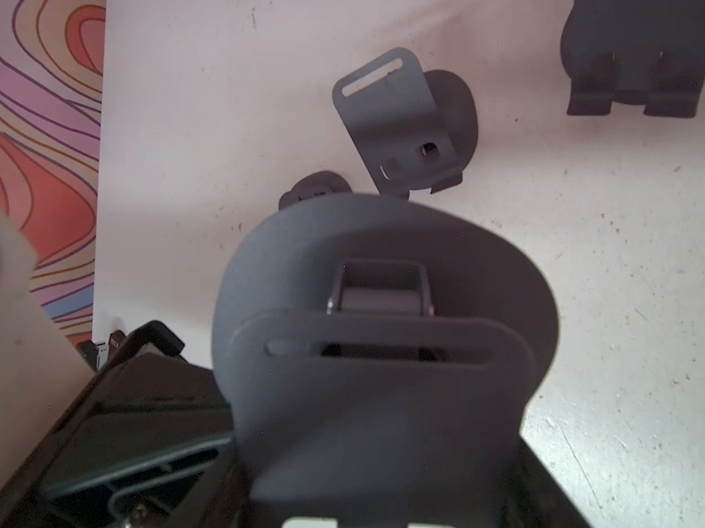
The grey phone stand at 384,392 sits 0.030 meters from the gripper's fingertips.
